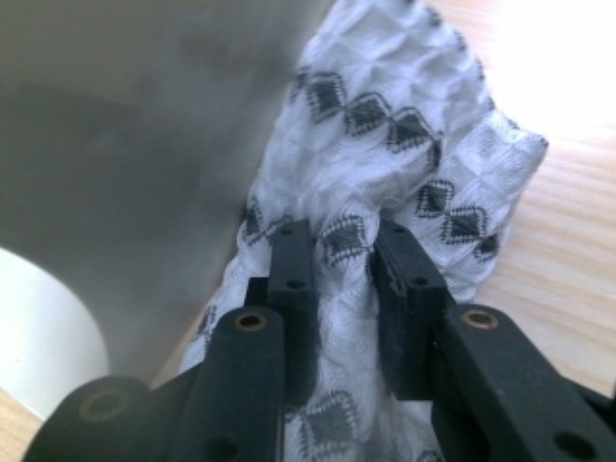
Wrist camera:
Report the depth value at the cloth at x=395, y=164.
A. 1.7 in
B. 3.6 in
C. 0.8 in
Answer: B.
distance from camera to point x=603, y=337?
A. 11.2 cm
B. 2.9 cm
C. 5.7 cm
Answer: A.
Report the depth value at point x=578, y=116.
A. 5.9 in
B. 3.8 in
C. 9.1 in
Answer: A.
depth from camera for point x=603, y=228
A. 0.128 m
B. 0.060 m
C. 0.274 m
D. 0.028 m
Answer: A.
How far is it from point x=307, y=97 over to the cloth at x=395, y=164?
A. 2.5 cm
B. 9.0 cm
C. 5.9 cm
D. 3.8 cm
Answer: A.
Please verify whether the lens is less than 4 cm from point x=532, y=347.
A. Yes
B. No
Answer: B.
